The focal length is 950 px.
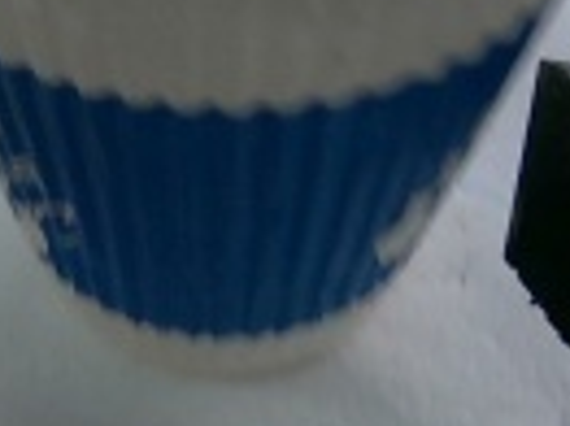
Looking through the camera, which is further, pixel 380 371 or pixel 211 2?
pixel 380 371

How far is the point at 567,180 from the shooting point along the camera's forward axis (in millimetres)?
104

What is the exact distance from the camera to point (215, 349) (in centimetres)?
12.2

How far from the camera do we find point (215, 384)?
5.22 inches

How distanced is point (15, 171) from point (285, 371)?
0.05 m

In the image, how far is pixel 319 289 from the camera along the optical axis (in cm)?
11.0

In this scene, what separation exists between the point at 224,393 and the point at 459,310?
3.6 cm

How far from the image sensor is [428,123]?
86mm

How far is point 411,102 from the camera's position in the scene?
0.08 m

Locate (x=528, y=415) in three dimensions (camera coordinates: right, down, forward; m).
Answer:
(0.031, 0.027, 0.134)

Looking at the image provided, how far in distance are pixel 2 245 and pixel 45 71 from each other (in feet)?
0.25

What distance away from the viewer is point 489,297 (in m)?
0.14

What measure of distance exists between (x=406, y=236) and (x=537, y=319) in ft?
0.12

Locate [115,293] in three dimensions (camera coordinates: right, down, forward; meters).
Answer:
(-0.020, 0.010, 0.111)

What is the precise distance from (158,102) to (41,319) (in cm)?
7.2

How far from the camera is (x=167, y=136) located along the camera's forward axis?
77 mm

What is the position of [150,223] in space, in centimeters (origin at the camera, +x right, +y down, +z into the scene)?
(-1.3, 0.1, 9.1)

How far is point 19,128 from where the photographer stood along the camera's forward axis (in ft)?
0.28
